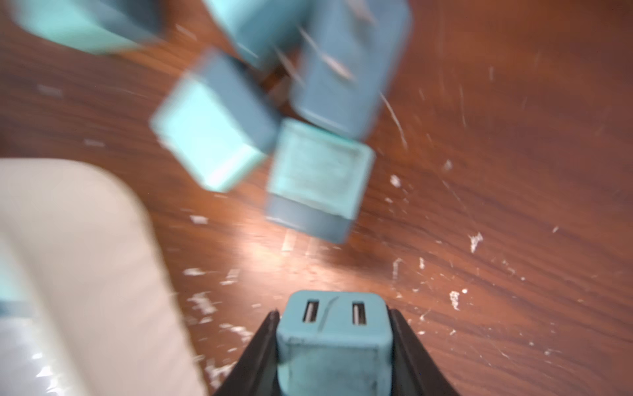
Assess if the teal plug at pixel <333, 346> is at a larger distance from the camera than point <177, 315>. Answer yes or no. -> No.
